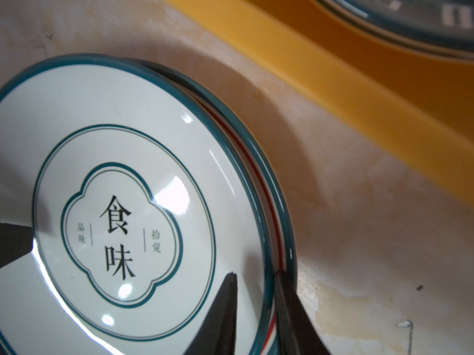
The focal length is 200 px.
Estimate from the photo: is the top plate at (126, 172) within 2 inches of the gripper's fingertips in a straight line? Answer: No
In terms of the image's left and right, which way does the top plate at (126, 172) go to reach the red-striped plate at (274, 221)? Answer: Right
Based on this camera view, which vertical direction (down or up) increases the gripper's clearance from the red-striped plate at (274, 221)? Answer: Down
